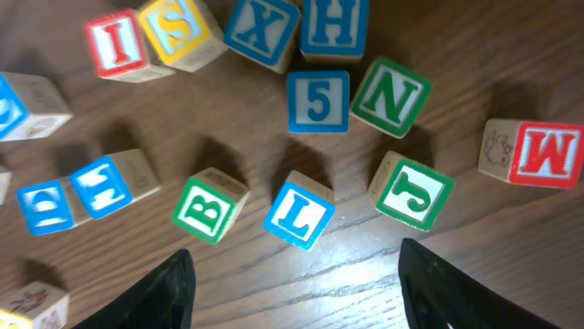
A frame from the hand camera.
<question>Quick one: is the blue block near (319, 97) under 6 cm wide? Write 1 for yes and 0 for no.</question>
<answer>1</answer>
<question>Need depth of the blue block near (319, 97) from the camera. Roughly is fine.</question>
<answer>15 cm</answer>
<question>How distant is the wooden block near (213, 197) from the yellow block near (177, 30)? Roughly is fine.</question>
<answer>9 cm</answer>
